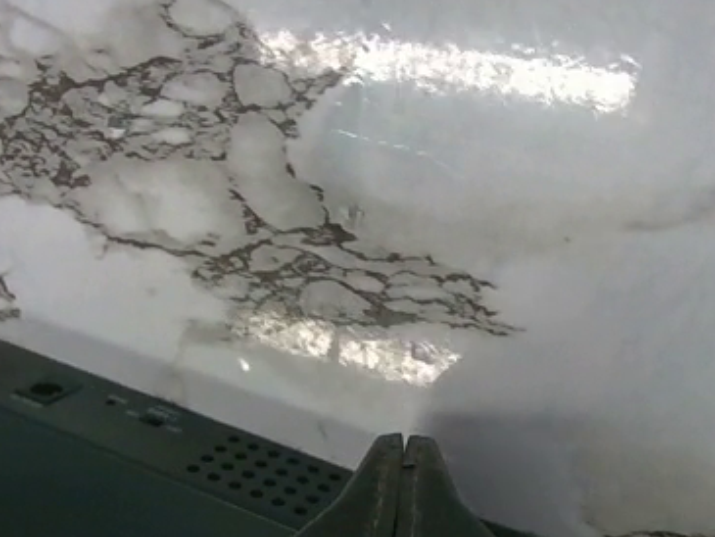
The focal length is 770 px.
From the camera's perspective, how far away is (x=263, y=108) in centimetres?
15.6

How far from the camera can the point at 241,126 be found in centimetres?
15.9

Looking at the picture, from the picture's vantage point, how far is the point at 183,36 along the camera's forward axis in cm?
16.0

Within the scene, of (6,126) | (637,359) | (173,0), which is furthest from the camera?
(6,126)

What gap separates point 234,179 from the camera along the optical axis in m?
0.162

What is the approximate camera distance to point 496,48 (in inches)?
5.30

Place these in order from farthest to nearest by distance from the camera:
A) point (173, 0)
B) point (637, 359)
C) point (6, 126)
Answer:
point (6, 126)
point (173, 0)
point (637, 359)

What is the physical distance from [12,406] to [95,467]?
2.4 centimetres

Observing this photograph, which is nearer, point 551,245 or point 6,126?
point 551,245

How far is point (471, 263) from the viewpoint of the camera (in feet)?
0.473

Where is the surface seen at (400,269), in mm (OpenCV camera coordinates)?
(9, 0, 150)

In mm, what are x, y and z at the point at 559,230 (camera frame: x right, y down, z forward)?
(36, -7, 136)

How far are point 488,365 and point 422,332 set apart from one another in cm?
1.5

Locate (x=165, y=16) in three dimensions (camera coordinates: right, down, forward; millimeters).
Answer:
(-37, -49, 161)

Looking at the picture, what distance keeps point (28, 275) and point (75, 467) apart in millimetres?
51

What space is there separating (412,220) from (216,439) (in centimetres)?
6.5

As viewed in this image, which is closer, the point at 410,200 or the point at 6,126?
the point at 410,200

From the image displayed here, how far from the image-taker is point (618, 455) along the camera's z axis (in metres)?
0.139

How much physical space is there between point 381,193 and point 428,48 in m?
0.027

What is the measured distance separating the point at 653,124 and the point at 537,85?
2.1 cm

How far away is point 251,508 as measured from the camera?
147 mm

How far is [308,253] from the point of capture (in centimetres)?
15.8

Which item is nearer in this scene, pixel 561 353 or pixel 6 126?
pixel 561 353
